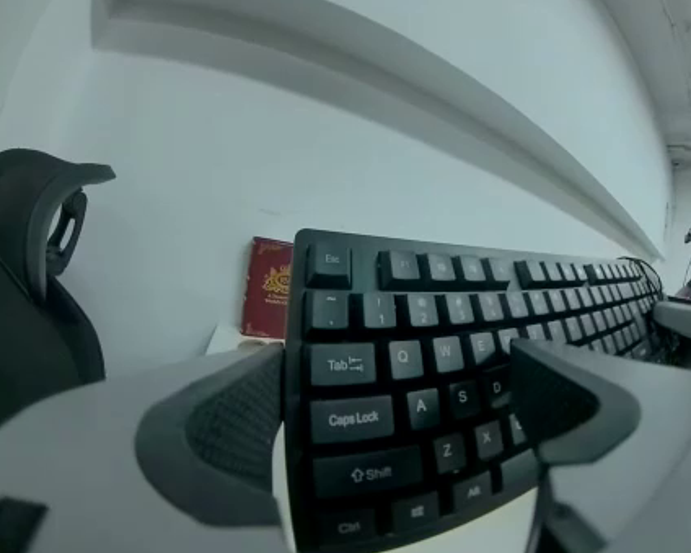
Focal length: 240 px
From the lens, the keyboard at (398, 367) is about 9.8 cm away.
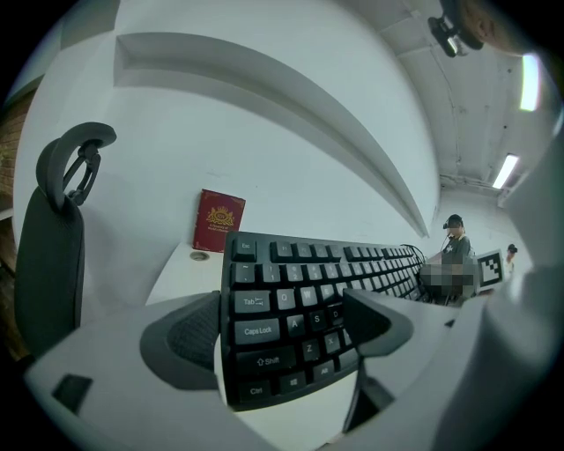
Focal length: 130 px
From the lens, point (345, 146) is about 65.3 cm away.
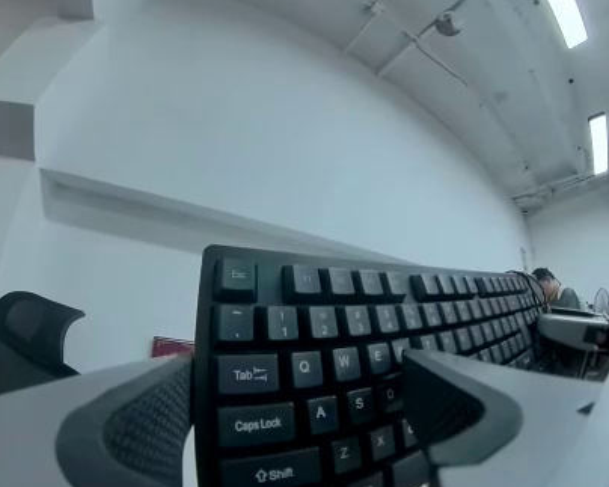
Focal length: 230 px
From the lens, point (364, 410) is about 9.0 cm away.
